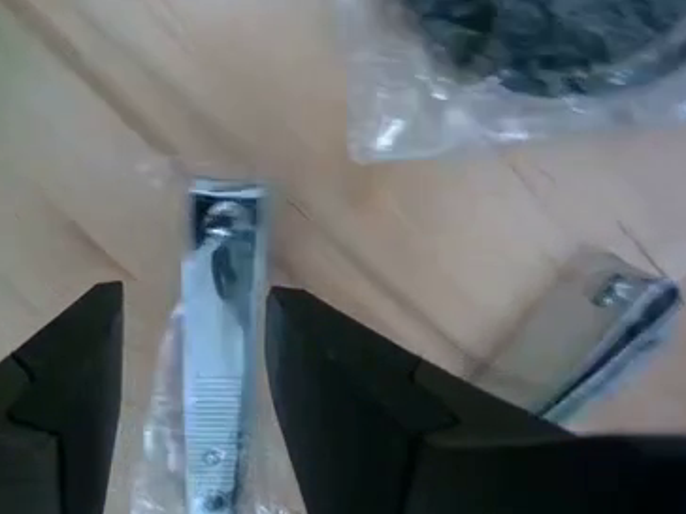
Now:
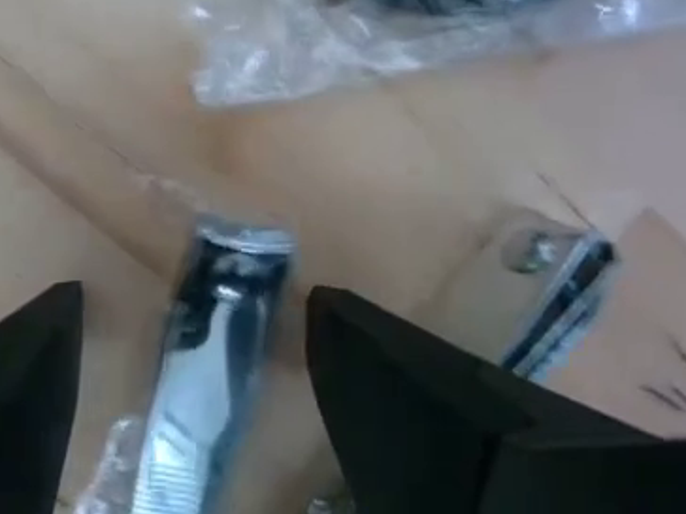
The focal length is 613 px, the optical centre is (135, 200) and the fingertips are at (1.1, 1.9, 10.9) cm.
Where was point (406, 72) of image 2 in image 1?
[517, 141]
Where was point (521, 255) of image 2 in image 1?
[599, 291]
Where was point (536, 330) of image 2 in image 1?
[609, 351]
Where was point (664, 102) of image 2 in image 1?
out of view
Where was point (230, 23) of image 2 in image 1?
[379, 94]
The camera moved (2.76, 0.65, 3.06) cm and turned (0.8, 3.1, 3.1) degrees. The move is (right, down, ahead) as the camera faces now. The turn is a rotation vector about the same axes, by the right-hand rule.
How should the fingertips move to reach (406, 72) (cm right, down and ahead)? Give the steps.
In image 1: (517, 141)
Lens distortion: small
Corrected for the turn = (517, 141) rotated by (-0.8, -3.1, -3.1) degrees = (469, 132)
Parallax in x = 469 - 406 = 63 px
Pixels from centre = 469 - 135 = 334 px
Depth = (focal length × move right - pixels from centre × move ahead) / parallax = (613 × 2.76 - 334 × 3.06) / 63 = (1691.88 - 1022.04) / 63 = 669.84 / 63 = 10.6 cm
Right of the camera = (x - centre x) × depth / focal length = (406 - 135) × 10.6 / 613 = 4.7 cm
Down from the camera = (y - centre y) × depth / focal length = (72 - 200) × 10.6 / 613 = -2.2 cm
From the fingertips = (right, down, depth) - fingertips = (4.7, -2.2, 10.6) - (1.1, 1.9, 10.9) = (3.6, -4.1, -0.3) cm
Between the fingers? no
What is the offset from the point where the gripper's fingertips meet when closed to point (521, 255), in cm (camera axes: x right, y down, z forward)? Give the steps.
In image 1: (599, 291)
Lens distortion: small, but the point shifts too little to triangulate reliably
Depth by eye ≈ 10.2 cm
Right of the camera = (x - centre x) × depth / focal length = (521 - 135) × 10.2 / 613 = 6.4 cm
Down from the camera = (y - centre y) × depth / focal length = (255 - 200) × 10.2 / 613 = 0.9 cm
From the fingertips = (right, down, depth) - fingertips = (6.4, 0.9, 10.2) - (1.1, 1.9, 10.9) = (5.3, -1.0, -0.7) cm
Between the fingers? no
